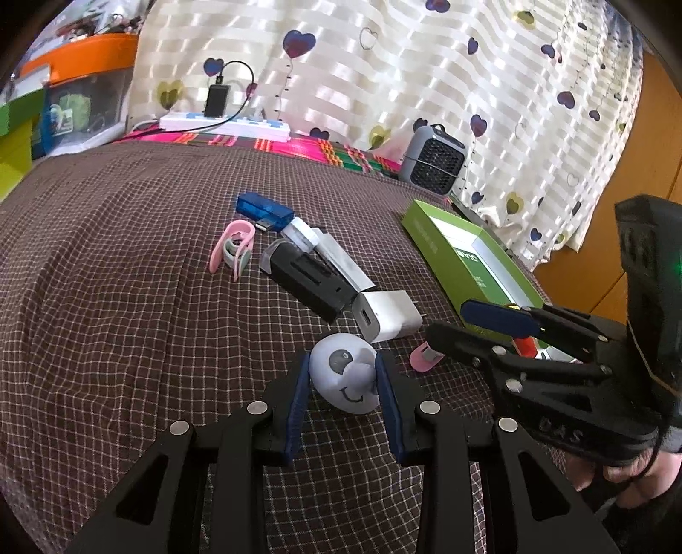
point (210, 212) distance from viewpoint: 0.206 m
depth reading for point (425, 209): 0.304 m
depth reading for point (465, 318): 0.172 m
